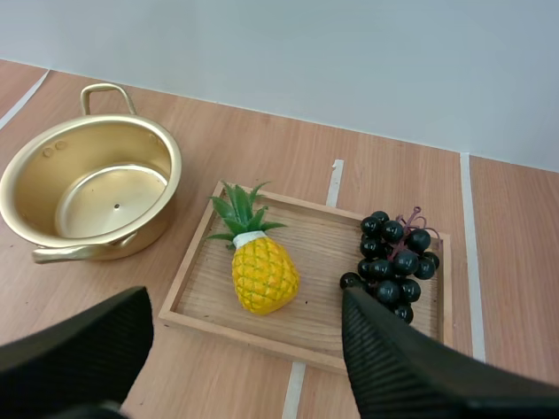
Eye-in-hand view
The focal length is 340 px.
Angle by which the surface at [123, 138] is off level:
88 degrees
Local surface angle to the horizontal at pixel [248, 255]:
26 degrees
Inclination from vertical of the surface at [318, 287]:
90 degrees
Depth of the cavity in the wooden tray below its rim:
0.6 inches
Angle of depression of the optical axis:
57 degrees
